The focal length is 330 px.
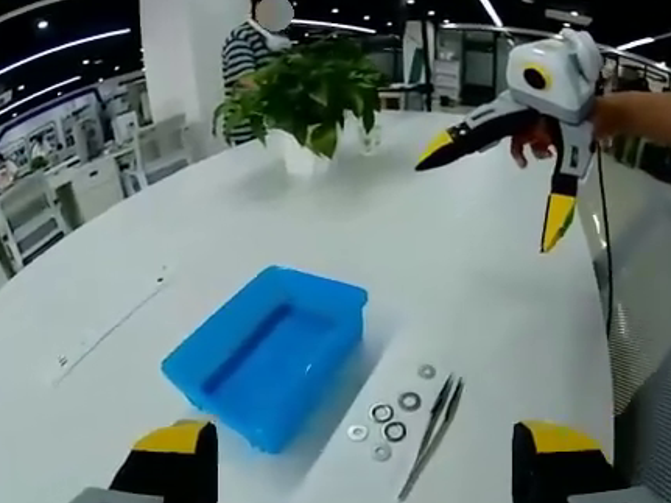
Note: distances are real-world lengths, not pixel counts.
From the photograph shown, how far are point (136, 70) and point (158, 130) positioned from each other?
325.3 cm

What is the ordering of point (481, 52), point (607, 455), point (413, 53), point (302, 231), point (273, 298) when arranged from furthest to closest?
point (481, 52) → point (413, 53) → point (302, 231) → point (273, 298) → point (607, 455)

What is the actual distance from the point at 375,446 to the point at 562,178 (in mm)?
263

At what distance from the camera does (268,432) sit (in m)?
0.20

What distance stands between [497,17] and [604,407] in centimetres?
640.3

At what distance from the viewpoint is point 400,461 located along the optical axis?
0.20 metres

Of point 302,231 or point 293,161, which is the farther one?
point 293,161

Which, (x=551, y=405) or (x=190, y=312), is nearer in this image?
(x=551, y=405)

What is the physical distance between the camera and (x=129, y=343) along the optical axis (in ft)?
1.12

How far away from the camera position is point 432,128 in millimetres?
1249

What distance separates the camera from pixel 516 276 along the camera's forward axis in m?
0.38

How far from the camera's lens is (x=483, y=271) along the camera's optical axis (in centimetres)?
39.3

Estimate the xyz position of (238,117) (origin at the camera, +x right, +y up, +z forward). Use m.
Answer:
(-0.208, 0.287, 0.642)

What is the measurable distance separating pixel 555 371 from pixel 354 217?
0.40 m

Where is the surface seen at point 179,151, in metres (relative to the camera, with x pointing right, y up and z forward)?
(-1.280, 0.829, 2.402)

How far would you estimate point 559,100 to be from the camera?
208 millimetres

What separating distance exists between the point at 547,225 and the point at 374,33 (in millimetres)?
6079

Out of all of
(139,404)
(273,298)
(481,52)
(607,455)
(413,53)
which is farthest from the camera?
(481,52)

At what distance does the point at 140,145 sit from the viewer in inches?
81.97

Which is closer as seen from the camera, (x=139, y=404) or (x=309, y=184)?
(x=139, y=404)

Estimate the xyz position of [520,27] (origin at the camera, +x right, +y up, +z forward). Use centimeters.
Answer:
(314.5, 412.8, 416.8)

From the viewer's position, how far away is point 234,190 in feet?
2.50

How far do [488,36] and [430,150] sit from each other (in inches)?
249.77
